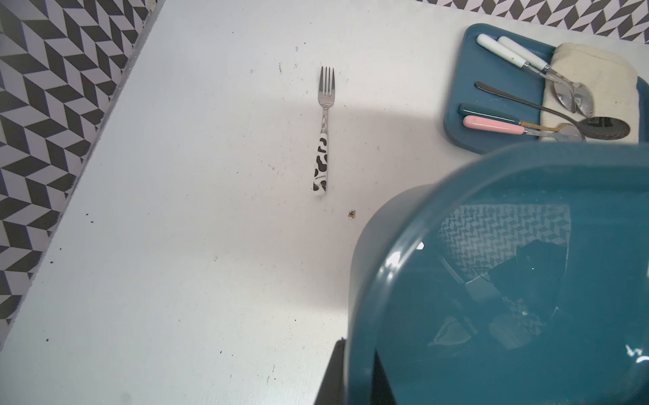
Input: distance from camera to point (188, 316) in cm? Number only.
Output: 25.8
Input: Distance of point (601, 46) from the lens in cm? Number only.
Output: 42.2
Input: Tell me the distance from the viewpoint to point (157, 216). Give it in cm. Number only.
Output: 28.8
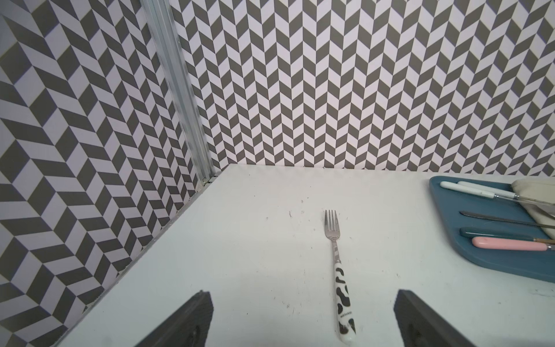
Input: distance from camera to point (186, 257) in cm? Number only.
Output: 28.2
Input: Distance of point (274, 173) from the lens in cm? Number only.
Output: 48.2
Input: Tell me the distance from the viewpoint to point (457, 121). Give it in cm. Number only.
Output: 43.9
